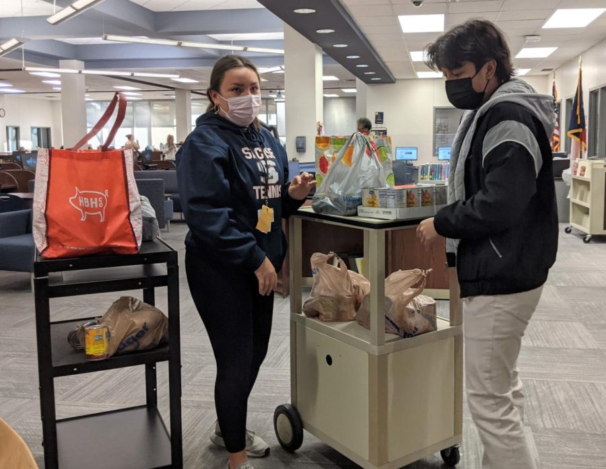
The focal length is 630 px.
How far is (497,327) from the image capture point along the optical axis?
1533 mm

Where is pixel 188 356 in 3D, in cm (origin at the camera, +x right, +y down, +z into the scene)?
(-59, 63, 322)

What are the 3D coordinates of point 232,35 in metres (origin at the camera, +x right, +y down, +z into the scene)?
(-1.29, -3.63, 11.45)

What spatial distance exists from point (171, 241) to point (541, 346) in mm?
4674

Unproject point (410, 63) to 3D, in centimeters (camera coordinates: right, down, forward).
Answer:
(201, -319, 1168)

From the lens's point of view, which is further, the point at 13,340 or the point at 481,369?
the point at 13,340

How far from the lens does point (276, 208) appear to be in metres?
1.94

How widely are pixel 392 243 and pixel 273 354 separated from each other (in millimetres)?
1226

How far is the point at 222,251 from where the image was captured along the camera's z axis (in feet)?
5.69

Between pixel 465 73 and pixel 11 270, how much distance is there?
4.14 metres

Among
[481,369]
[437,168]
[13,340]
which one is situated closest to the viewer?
[481,369]

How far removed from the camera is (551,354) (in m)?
3.20

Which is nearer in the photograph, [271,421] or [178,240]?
[271,421]

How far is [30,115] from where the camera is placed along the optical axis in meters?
22.3

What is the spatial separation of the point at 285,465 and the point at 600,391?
58.7 inches

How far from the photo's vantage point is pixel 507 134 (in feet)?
4.68

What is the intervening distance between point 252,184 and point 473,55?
2.34 feet

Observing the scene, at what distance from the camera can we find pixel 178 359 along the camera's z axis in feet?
6.13

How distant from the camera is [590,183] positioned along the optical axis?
23.1 feet

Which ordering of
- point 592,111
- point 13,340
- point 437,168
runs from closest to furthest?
1. point 13,340
2. point 437,168
3. point 592,111

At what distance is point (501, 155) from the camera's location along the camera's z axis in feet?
4.69

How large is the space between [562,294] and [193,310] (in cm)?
263

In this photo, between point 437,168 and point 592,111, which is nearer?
point 437,168
